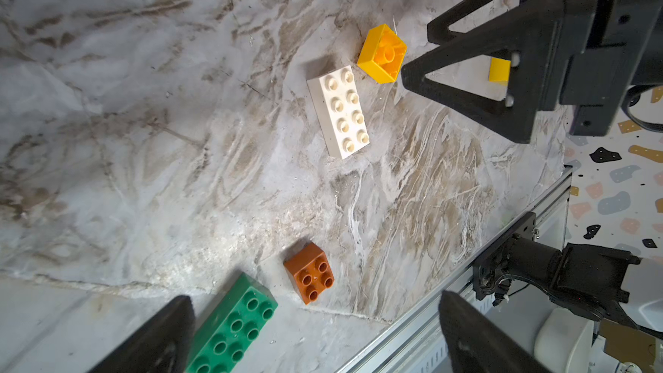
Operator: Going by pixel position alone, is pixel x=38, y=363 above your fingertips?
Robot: No.
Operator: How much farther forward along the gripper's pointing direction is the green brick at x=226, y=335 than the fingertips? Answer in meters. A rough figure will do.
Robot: It's 0.05 meters.
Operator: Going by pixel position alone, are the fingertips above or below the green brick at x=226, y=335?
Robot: The fingertips appear above the green brick at x=226, y=335 in the picture.
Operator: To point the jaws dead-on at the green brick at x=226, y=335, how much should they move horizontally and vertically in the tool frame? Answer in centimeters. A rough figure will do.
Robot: You'd move 6 centimeters to the left and 10 centimeters down.
